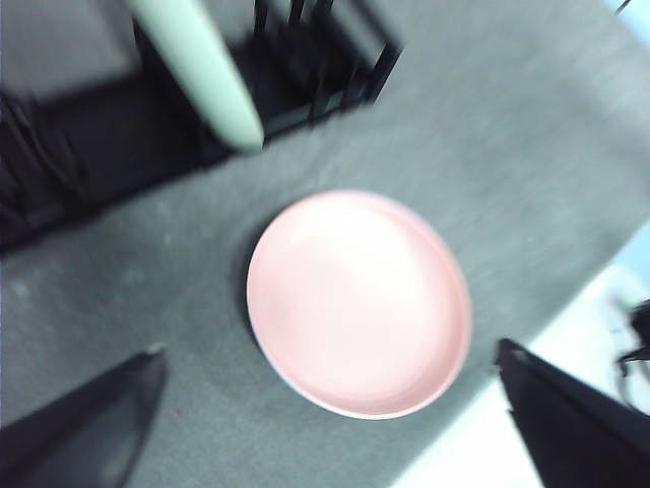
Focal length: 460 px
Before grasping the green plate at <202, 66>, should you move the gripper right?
No
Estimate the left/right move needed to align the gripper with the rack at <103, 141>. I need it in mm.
Left 207 mm
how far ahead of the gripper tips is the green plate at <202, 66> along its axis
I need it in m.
0.202 m
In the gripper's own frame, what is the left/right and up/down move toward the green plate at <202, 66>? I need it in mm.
Left 82 mm; up 74 mm
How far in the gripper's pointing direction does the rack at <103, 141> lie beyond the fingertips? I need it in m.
0.316 m
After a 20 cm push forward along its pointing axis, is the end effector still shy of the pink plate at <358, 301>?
Yes
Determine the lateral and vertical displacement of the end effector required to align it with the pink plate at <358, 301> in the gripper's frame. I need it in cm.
Right 2.2 cm; down 12.6 cm
